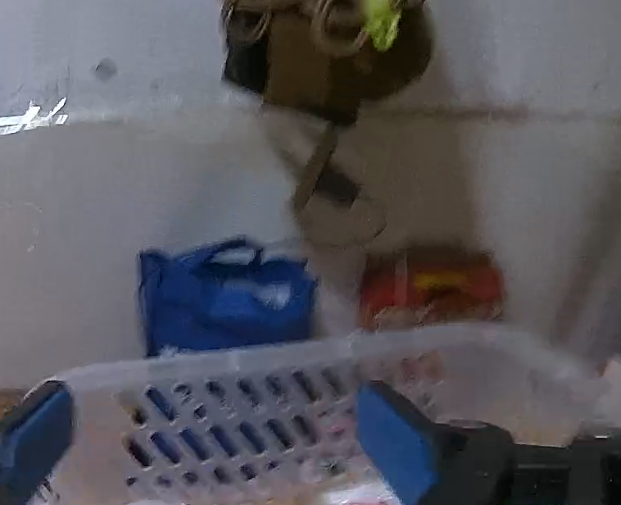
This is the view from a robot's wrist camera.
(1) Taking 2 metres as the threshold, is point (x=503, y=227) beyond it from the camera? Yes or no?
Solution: No
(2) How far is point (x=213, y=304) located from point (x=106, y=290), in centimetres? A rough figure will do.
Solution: Approximately 20 centimetres
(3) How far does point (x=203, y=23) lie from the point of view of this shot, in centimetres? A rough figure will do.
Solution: Approximately 87 centimetres
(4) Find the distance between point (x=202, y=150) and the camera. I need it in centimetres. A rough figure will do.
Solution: Approximately 92 centimetres
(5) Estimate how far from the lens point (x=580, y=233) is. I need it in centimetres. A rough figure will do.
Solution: Approximately 114 centimetres
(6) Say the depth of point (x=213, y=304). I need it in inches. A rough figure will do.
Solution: Approximately 33 inches
